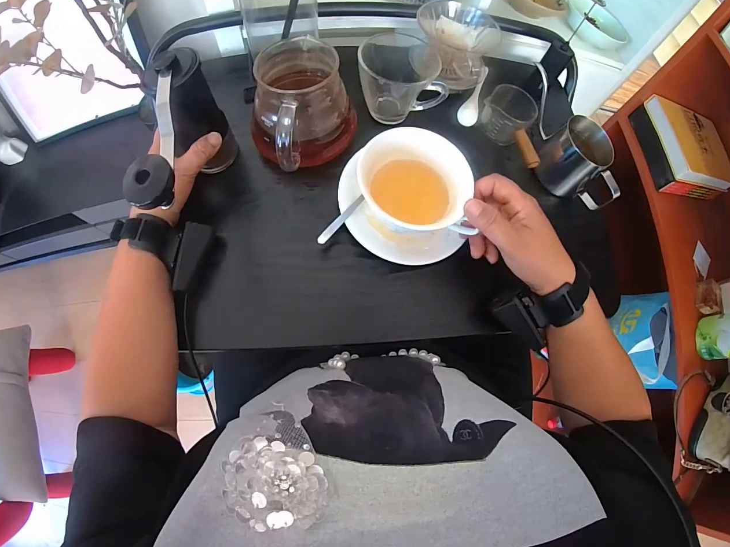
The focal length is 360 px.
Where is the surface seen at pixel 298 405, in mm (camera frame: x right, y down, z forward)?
(-48, 96, 245)

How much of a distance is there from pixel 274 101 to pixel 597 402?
1.337ft

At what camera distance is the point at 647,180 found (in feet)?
1.705

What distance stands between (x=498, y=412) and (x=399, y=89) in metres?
0.309

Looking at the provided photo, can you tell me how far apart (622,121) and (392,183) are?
0.610 meters

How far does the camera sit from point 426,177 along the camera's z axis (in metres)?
0.302

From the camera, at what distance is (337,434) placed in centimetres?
21.4

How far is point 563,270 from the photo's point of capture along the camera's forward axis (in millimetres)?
277

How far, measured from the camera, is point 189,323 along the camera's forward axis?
33.0cm

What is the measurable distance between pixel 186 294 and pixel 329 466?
221mm

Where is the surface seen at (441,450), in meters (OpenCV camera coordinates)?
(0.048, 0.109, 0.198)

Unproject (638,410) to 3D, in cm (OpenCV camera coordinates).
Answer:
(27.8, 13.5, 26.2)

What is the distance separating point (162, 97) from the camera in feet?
0.705

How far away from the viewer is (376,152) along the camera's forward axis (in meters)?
0.303

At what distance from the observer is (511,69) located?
1.464 feet

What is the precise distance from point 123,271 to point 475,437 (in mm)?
304

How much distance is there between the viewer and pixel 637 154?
0.530 metres
